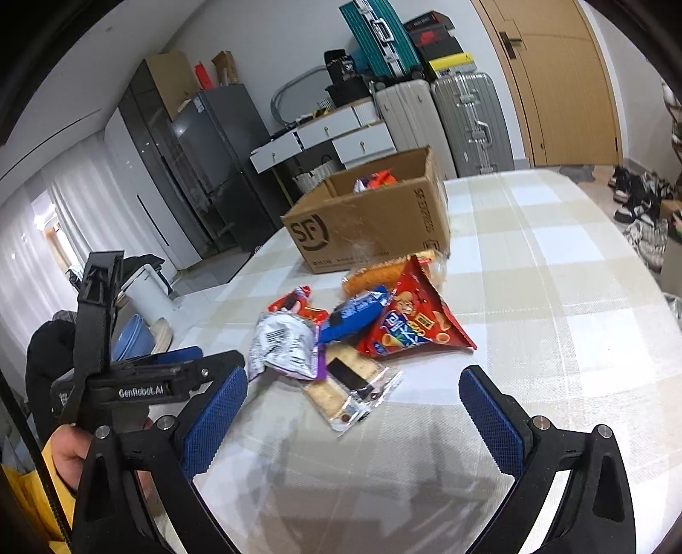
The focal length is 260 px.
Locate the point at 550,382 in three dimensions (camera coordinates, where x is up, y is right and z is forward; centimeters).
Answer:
(-6.2, 14.2, 14.0)

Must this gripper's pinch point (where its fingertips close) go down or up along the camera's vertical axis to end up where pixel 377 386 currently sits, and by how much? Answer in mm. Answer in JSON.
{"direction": "down", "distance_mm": 33}

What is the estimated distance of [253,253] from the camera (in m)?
2.15

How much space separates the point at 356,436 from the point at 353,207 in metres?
0.23

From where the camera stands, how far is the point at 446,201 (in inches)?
13.85

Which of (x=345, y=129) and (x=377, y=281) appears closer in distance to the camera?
(x=377, y=281)

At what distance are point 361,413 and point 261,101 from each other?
242.5 centimetres

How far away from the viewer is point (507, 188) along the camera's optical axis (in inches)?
14.80

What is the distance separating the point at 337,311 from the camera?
236mm

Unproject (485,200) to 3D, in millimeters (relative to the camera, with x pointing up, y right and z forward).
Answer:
(155, 218, 369)

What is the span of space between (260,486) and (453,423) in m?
0.16

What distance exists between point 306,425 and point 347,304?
0.12 meters

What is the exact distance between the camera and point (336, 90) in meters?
1.21

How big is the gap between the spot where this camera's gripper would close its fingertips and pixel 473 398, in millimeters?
61

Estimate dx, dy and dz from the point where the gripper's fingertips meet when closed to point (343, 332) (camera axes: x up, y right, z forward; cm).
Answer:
(0.7, -0.8, 8.2)

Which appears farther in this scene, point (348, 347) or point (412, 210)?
point (412, 210)

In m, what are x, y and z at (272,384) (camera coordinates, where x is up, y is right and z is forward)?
(-0.093, -0.083, 0.252)

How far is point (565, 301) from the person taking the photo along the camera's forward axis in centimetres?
17.9

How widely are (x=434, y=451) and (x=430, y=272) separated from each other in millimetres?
163

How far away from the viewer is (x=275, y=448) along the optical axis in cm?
19.1

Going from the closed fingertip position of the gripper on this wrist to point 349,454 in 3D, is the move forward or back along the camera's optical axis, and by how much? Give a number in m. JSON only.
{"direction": "forward", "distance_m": 0.037}

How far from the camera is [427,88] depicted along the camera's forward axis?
1.03 metres

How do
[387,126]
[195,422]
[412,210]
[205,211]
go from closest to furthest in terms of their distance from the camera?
[195,422] < [412,210] < [387,126] < [205,211]

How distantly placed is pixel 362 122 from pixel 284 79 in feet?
3.13

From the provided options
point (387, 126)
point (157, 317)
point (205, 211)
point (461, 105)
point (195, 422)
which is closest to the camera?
point (195, 422)

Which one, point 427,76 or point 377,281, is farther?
point 427,76

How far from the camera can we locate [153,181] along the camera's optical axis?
205.5 centimetres
